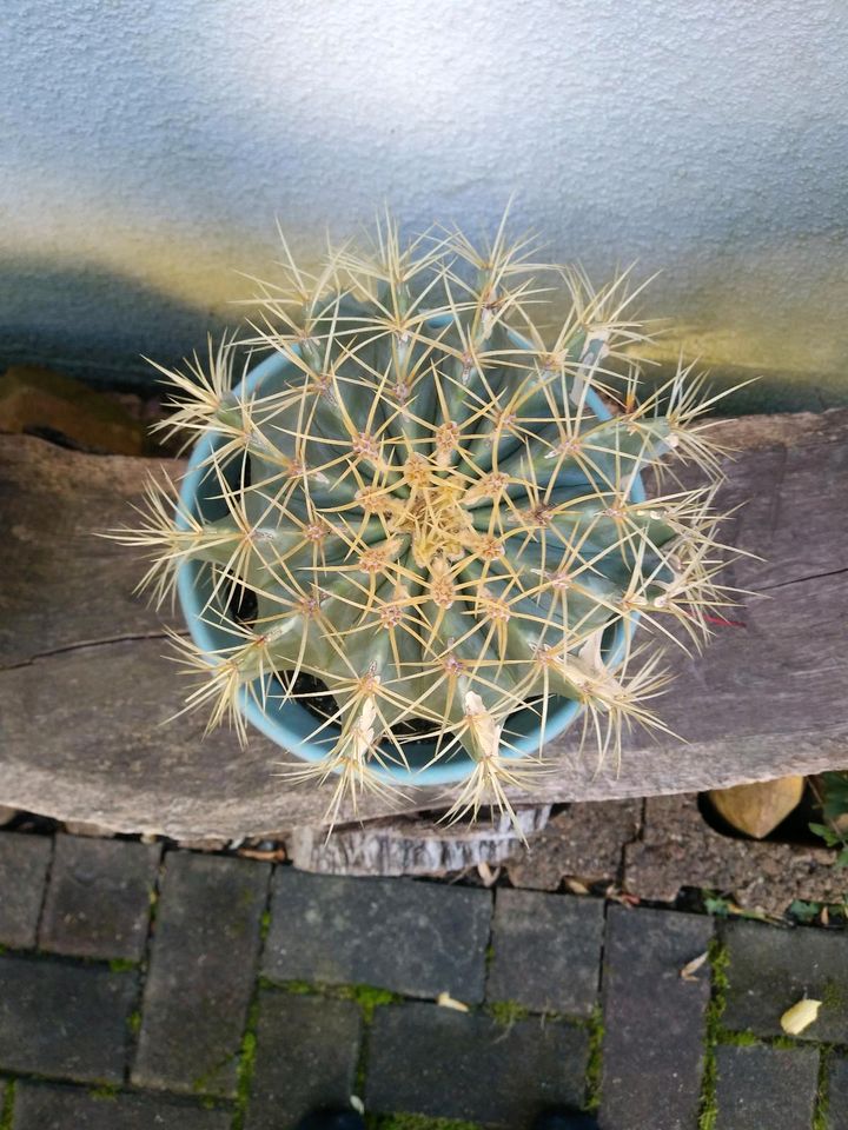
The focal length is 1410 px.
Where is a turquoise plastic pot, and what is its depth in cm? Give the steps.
Pixel: (293, 713)
Edge pixels: (180, 498), (519, 756)
Apparent size = √((519 - 180)² + (756 - 498)²) = 426 px
Physical size ≈ 25.4 cm
Depth = focal length × physical size / apparent size = 1410 × 25.4 / 426 = 84.1 cm
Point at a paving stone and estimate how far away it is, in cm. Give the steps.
Pixel: (200, 972)
Edge pixels: (181, 1090), (219, 857)
Apparent size = √((219 - 181)² + (1090 - 857)²) = 236 px
Physical size ≈ 18.8 cm
Depth = focal length × physical size / apparent size = 1410 × 18.8 / 236 = 112.3 cm
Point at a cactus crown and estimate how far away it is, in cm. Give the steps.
Pixel: (437, 512)
Edge pixels: (150, 484), (715, 536)
Apparent size = √((715 - 150)² + (536 - 484)²) = 567 px
Physical size ≈ 30.9 cm
Depth = focal length × physical size / apparent size = 1410 × 30.9 / 567 = 76.8 cm
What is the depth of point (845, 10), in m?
0.802
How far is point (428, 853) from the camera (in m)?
1.071
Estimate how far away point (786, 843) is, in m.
1.134
